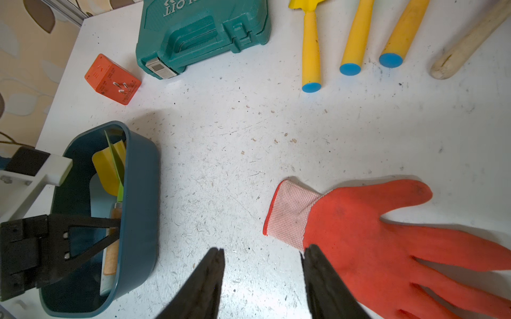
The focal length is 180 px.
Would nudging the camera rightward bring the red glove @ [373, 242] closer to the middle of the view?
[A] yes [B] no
[A]
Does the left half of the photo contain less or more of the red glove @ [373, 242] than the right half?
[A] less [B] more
[A]
